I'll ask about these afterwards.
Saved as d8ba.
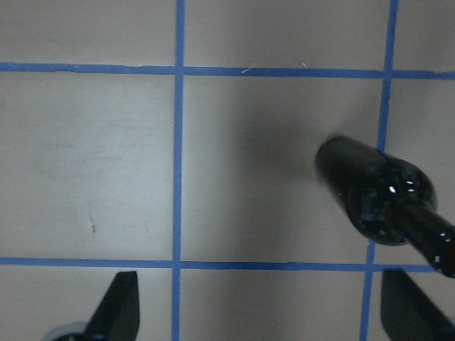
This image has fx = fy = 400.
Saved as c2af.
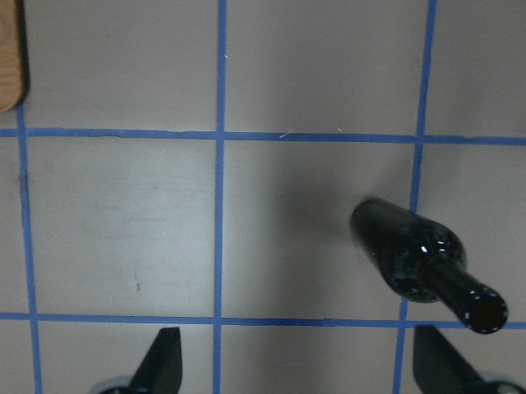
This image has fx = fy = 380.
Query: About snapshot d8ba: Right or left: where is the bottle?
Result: Right.
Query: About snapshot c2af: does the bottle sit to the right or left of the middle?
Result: Right.
